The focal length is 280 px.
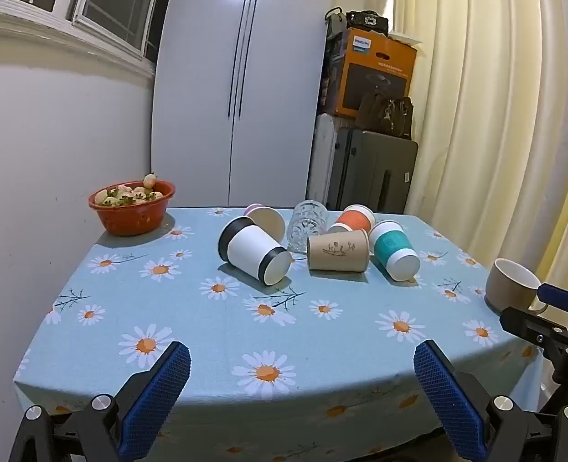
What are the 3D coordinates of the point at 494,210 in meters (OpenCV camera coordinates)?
(0.837, -0.110, 0.904)

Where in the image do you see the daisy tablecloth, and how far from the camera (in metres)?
(229, 326), 0.305 metres

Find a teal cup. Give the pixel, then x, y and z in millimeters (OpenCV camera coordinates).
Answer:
(394, 250), at (173, 29, 421)

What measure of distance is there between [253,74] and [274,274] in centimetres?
152.2

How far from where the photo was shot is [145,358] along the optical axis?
0.241 m

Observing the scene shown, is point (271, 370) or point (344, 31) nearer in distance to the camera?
point (271, 370)

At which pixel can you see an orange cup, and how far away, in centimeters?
(353,221), 50.1 centimeters

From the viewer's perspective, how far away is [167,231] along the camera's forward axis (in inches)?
20.58

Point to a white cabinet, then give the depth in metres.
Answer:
[239, 79], 1.503 metres

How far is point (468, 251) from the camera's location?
104.2 cm

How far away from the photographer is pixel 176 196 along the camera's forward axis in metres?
1.715

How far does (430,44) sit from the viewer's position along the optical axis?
118.9 centimetres

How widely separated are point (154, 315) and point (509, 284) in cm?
50.7

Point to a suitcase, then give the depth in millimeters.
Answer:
(370, 175), 1354 millimeters

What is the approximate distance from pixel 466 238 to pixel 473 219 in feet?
0.322

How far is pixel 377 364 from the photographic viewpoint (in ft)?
0.864

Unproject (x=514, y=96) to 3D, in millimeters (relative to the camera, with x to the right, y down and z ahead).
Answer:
(861, -562, 720)

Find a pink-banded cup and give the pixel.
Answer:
[265, 220]

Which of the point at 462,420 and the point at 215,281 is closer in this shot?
the point at 462,420

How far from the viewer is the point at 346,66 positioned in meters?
1.321

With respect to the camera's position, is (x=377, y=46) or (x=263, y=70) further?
(x=263, y=70)

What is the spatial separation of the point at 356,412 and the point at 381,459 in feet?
1.337

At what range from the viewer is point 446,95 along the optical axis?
1113mm
